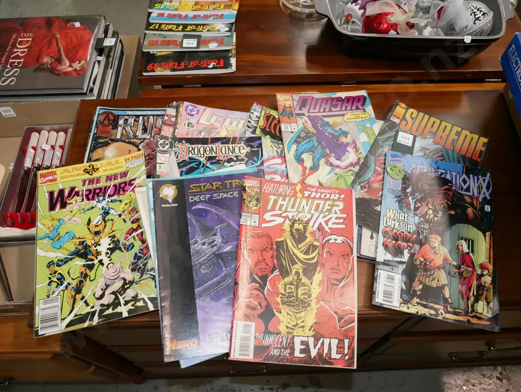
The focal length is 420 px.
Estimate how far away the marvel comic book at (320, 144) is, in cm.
70.7
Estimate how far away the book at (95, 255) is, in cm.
62.0
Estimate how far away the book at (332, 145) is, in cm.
70.7
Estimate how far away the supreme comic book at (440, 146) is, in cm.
68.2
